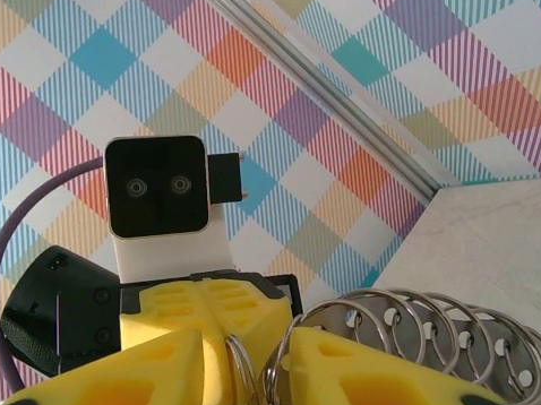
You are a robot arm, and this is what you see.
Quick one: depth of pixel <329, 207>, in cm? Depth: 89.3 cm.
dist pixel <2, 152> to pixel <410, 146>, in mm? approx 745 mm
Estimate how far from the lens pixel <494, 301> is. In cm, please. Roughly 59.0 cm.
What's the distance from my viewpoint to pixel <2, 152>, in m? I'd estimate 0.716 m.
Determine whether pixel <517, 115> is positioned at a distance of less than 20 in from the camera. No
